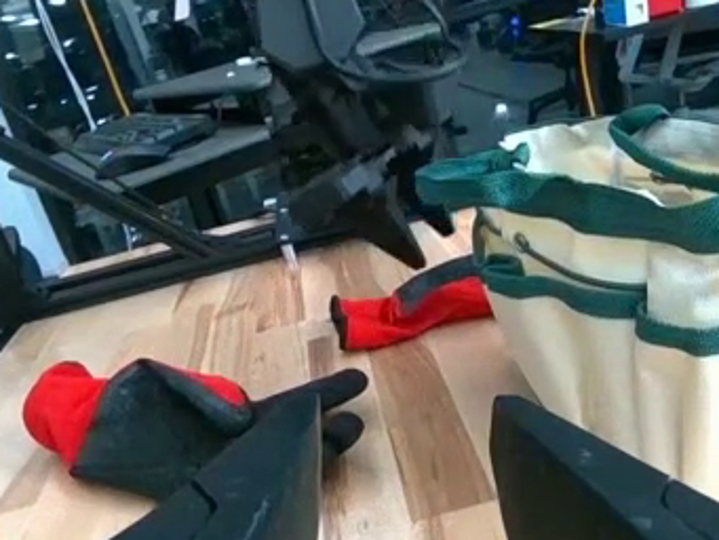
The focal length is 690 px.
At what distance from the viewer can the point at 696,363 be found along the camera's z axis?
24.3cm

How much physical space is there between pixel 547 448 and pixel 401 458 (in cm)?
30.3

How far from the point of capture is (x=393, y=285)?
59.9 cm

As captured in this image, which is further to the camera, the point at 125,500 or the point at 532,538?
the point at 125,500

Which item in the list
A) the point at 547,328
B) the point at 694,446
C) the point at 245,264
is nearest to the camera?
the point at 694,446

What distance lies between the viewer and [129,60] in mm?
3009

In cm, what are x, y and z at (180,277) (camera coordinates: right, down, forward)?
(-19.5, 0.9, 73.8)

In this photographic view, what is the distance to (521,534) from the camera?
0.091 meters

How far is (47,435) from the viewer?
1.417 ft

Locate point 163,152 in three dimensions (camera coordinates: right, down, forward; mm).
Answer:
(-321, -190, 1119)

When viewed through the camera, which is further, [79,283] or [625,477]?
[79,283]

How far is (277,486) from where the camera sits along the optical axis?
72 mm

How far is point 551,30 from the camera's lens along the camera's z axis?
251.1 cm

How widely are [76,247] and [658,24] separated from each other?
2193mm

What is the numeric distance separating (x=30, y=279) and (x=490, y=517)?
24.26 inches

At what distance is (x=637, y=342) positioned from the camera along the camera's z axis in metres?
0.257

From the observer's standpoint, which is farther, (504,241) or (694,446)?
(504,241)

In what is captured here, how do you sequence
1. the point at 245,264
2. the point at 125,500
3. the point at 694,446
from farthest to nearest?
the point at 245,264, the point at 125,500, the point at 694,446

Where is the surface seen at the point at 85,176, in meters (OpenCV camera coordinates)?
(-0.290, -0.098, 0.718)

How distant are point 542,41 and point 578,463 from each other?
9.392 feet

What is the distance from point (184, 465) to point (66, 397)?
0.112 metres

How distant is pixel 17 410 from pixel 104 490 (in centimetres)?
18.0

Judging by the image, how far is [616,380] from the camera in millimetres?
270
